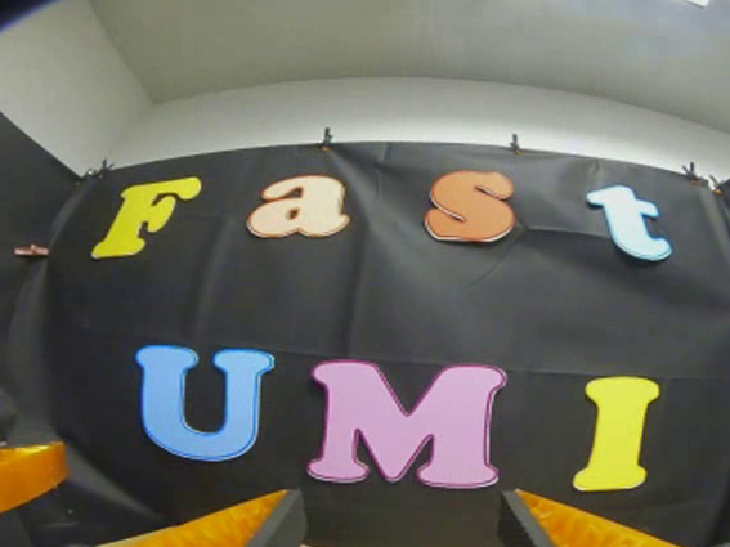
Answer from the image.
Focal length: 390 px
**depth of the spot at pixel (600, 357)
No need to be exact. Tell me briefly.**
Somewhere near 66 centimetres.

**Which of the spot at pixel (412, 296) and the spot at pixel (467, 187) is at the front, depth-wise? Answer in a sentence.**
The spot at pixel (412, 296) is closest.

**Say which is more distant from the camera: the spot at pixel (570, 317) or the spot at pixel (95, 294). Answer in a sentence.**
The spot at pixel (95, 294) is the more distant one.

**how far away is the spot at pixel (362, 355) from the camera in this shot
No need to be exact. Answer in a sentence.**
That's 72 centimetres.

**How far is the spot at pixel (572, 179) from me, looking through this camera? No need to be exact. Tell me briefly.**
84 centimetres or so.

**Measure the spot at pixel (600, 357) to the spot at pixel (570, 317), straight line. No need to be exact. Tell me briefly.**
Around 11 centimetres.

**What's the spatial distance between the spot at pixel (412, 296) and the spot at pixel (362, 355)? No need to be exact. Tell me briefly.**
approx 16 centimetres

